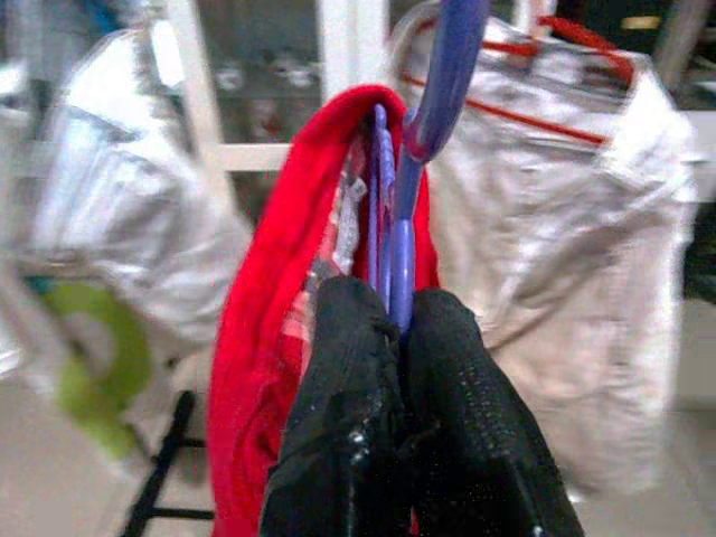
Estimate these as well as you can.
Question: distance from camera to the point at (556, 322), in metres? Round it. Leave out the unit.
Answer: 0.43

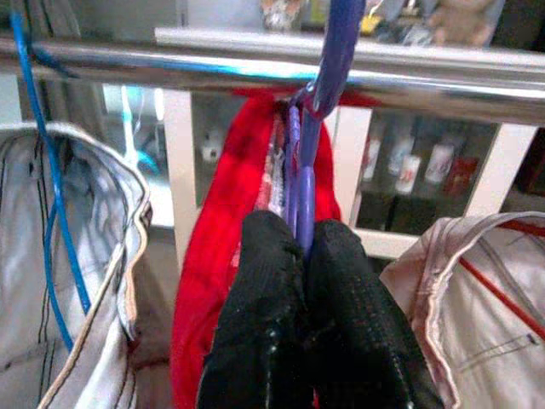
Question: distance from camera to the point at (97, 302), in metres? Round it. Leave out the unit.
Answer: 0.16

